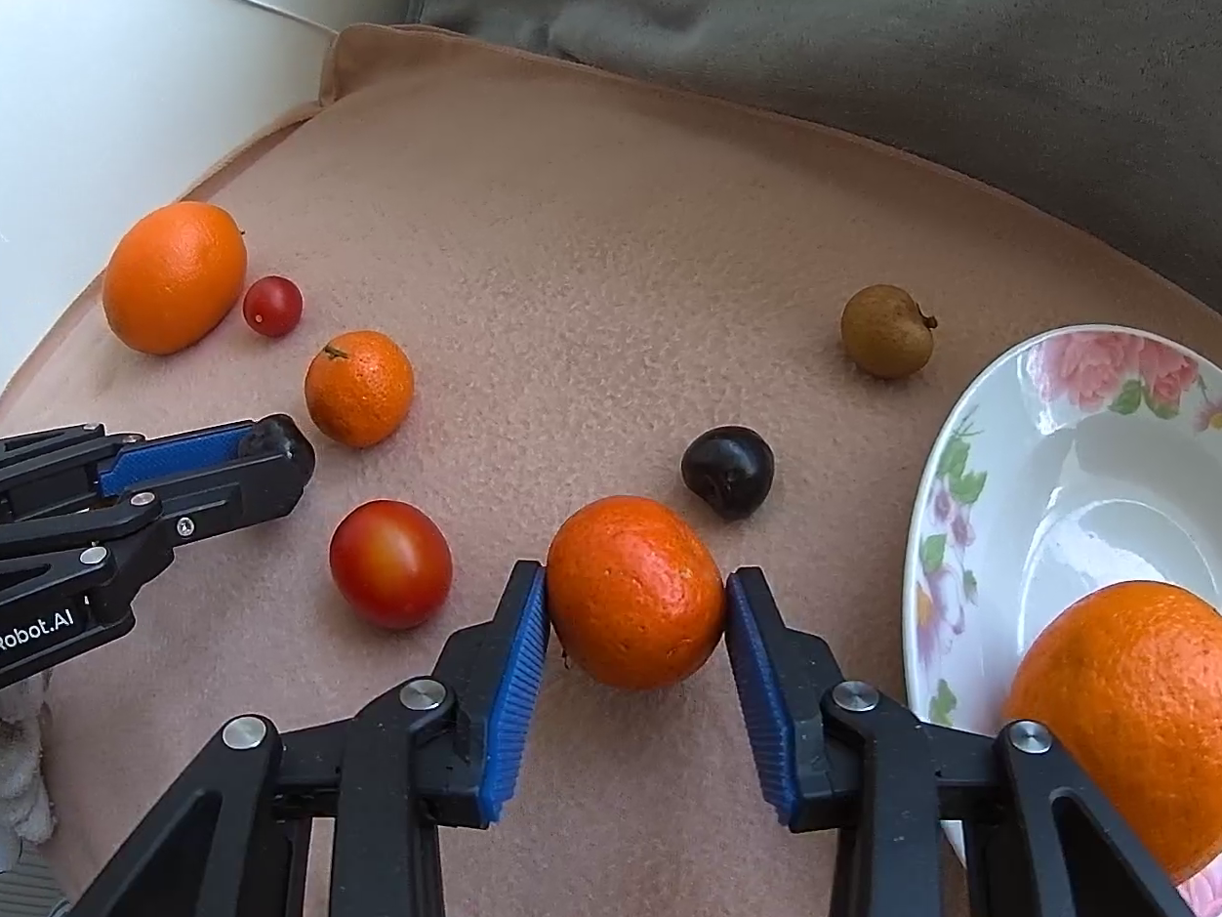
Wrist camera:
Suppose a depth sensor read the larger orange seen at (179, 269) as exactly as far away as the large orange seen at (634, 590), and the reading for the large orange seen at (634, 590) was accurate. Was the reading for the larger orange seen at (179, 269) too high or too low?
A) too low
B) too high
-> A
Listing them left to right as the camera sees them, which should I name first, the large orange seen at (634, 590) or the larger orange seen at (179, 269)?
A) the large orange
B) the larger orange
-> B
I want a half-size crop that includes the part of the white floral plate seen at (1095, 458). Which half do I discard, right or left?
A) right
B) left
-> B
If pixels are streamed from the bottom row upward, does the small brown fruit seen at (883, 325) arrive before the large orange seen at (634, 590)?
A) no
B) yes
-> A
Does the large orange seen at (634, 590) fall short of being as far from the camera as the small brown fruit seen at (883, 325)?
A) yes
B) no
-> A
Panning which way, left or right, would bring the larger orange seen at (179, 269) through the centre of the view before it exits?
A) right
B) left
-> B
